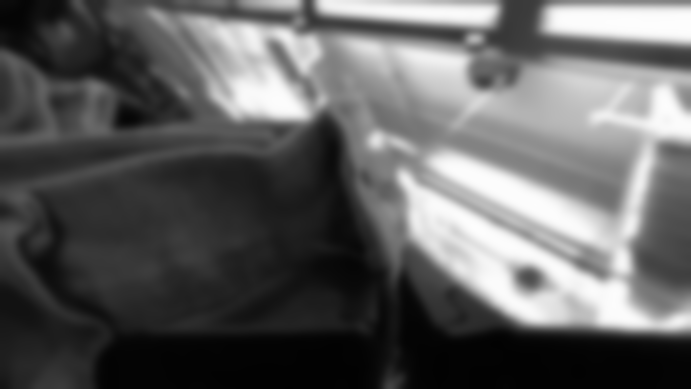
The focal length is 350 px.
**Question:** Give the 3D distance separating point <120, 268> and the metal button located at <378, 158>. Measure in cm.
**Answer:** 7.8

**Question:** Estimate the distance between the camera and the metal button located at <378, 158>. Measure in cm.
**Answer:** 9.6

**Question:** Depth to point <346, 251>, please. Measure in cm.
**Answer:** 9.4

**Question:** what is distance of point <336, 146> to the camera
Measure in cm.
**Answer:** 9.0

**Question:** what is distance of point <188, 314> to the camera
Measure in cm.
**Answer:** 9.9

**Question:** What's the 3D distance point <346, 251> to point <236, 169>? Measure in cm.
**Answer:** 3.7

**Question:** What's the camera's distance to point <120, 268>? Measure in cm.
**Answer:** 9.6

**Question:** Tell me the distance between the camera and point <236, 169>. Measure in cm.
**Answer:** 9.3

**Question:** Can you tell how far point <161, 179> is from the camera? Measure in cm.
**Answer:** 9.2

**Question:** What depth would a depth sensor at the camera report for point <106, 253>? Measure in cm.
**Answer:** 9.5

